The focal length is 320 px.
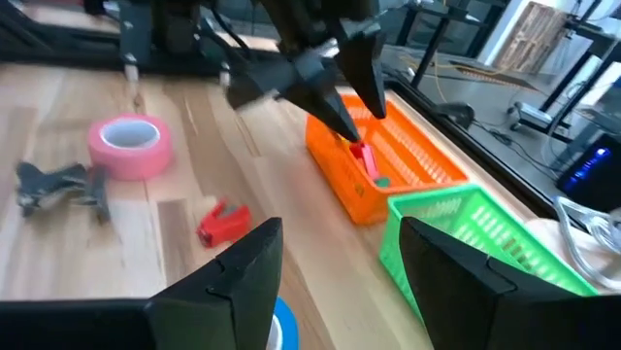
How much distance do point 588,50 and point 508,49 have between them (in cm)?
127.7

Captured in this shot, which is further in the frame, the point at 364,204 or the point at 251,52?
the point at 251,52

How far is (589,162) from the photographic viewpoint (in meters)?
2.292

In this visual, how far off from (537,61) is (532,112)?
1.440m

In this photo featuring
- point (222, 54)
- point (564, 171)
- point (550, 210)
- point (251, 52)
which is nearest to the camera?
point (550, 210)

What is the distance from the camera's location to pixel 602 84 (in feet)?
9.827

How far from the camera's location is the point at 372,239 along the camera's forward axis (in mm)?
273

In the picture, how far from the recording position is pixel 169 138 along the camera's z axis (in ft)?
0.882

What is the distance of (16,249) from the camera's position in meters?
0.186

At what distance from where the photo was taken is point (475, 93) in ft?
12.174

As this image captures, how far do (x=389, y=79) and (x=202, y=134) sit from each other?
1.235 ft

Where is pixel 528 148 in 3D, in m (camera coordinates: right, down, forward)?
(1.963, -0.249, 2.901)

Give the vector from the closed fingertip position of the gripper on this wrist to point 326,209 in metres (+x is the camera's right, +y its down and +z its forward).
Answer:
(-0.002, 0.013, 0.178)

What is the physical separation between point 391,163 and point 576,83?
3.924m

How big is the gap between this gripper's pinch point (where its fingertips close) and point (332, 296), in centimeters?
13.0

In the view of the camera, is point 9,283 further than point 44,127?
No

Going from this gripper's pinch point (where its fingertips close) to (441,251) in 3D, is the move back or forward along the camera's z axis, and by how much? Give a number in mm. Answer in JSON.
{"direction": "back", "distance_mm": 31}

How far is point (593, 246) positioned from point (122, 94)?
1.648 feet

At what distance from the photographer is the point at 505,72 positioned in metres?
4.333

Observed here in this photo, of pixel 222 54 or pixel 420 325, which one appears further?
pixel 222 54

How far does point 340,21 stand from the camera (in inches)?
9.43

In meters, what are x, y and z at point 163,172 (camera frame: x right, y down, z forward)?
(-0.132, -0.002, 0.268)

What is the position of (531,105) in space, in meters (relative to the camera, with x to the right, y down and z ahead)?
(2.395, -0.779, 3.488)

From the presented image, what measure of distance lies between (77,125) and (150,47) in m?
0.155

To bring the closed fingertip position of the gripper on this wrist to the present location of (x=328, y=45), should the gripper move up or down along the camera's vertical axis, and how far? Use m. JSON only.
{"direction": "up", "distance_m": 0.120}

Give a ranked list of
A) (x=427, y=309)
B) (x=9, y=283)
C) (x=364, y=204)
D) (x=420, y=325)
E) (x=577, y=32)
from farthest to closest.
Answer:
1. (x=577, y=32)
2. (x=364, y=204)
3. (x=420, y=325)
4. (x=9, y=283)
5. (x=427, y=309)

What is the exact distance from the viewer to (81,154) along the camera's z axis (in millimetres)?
257
